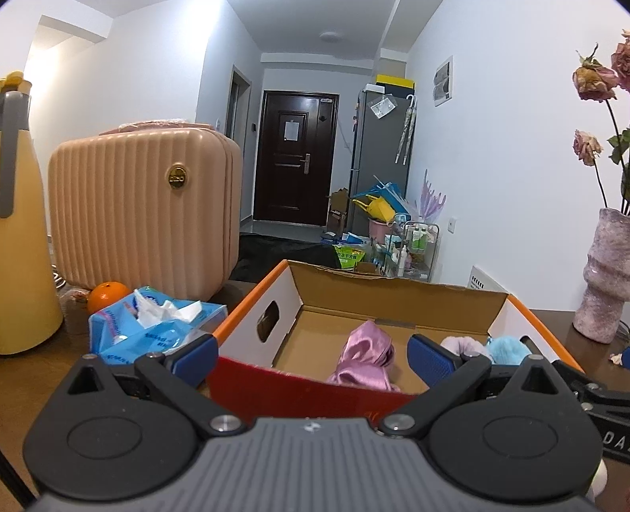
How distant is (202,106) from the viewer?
2.343 metres

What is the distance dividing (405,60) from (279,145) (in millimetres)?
2267

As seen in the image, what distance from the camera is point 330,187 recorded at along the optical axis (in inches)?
176.10

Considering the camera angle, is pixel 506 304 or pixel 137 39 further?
pixel 137 39

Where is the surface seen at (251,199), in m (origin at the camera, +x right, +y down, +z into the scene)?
(-0.988, -0.879, 4.501)

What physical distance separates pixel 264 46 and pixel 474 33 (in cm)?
327.0

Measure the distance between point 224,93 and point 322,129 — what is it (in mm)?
1840

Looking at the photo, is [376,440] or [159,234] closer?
[376,440]

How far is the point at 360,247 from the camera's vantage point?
267.2 centimetres

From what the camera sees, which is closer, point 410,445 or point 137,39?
point 410,445

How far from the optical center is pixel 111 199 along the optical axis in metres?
0.314

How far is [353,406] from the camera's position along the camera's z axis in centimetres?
17.8

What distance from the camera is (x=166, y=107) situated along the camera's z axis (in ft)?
7.209

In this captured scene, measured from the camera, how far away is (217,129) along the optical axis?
2.800m

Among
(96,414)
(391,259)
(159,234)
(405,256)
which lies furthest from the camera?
(391,259)

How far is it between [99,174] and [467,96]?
6.059ft

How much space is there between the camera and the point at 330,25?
8.851 ft

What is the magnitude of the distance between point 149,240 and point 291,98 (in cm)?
446.9

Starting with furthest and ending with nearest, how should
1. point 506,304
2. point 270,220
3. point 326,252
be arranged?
1. point 270,220
2. point 326,252
3. point 506,304

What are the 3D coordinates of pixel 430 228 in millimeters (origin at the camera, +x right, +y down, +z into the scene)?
(752, -184, 1836)

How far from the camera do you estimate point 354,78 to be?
3.888 m

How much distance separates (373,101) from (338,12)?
1.158 m

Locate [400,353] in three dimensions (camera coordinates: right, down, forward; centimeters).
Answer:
(10.3, 11.6, 33.2)
